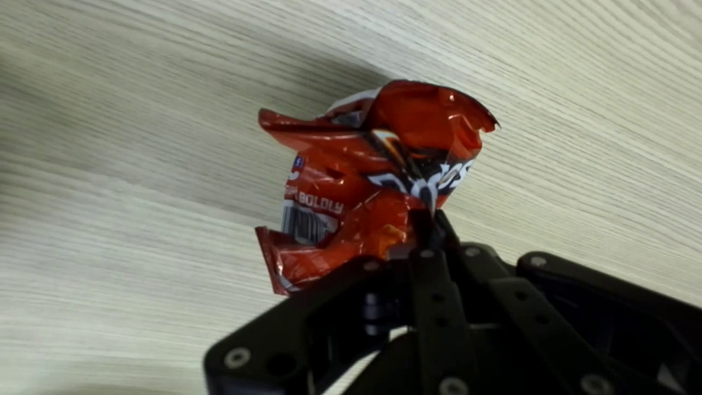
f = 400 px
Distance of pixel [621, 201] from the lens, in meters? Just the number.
0.349
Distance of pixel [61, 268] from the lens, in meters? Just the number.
0.255
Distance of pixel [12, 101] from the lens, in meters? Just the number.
0.210
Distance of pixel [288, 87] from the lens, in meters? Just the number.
0.240
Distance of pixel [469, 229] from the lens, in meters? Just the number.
0.321
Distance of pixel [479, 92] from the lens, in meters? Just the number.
0.272
